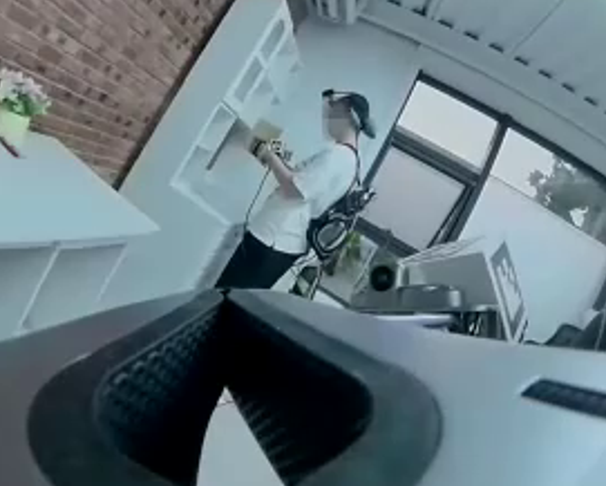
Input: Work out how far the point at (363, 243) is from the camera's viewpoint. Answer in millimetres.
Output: 3158 millimetres
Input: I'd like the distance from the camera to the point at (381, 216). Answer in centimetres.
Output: 315.8 centimetres
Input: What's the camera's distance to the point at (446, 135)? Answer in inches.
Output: 118.2 inches
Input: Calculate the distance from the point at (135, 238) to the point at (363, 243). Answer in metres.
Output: 2.480 metres
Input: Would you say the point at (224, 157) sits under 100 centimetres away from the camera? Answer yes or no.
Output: no
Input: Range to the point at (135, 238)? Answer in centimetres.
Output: 89.1 centimetres
